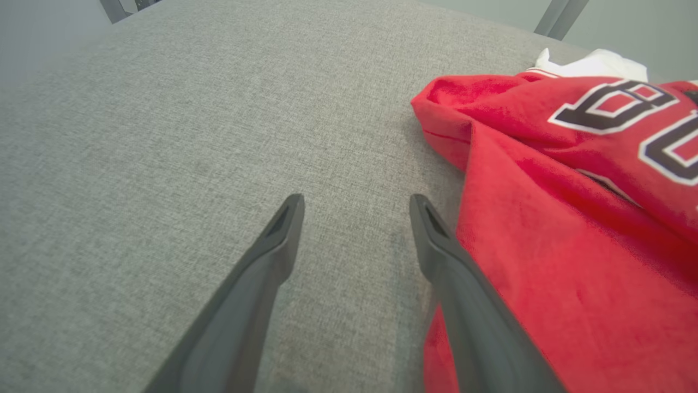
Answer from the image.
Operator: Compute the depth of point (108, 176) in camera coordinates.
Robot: 4.9 inches.
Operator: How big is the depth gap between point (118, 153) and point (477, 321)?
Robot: 2.8 inches.
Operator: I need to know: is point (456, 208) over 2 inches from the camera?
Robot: Yes.
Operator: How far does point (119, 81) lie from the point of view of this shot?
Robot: 6.5 inches.
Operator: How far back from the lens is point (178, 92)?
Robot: 6.3 inches.
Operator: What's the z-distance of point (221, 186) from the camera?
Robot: 5.0 inches.
